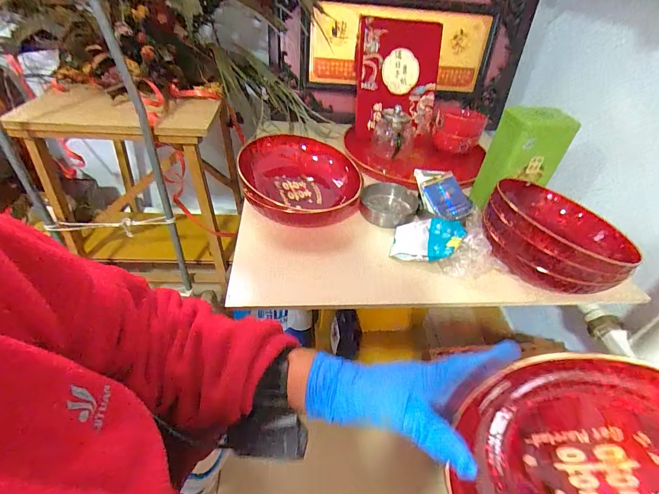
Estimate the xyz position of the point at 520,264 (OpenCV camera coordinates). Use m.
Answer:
(0.263, 0.024, 0.470)

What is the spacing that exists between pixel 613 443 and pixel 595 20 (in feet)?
2.903

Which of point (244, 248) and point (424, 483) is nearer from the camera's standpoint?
point (244, 248)

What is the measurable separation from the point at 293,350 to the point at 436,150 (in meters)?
0.619

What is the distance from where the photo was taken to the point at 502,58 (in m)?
0.826

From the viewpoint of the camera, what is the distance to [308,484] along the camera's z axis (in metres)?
0.755

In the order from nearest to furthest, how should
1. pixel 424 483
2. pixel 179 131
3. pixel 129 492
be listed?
1. pixel 129 492
2. pixel 179 131
3. pixel 424 483

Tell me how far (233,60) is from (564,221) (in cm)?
69.7

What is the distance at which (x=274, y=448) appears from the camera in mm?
303

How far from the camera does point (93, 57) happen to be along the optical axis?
751 millimetres

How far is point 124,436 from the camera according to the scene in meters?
0.237

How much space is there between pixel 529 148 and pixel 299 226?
381 millimetres

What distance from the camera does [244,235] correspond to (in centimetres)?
61.3

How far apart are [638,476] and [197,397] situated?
0.352m

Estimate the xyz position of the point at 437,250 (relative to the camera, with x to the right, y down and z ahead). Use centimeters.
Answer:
(15.9, 0.5, 50.2)

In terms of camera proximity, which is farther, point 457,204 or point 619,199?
point 619,199

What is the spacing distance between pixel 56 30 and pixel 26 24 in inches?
2.77

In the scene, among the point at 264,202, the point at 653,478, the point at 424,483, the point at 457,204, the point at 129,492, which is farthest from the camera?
the point at 424,483

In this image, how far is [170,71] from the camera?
2.528ft

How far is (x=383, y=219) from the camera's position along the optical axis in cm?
56.3

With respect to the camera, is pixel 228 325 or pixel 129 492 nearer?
pixel 129 492

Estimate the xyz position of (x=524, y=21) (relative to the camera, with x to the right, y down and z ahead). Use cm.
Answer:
(44.8, -51.9, 78.4)

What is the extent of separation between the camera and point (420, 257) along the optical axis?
1.647ft
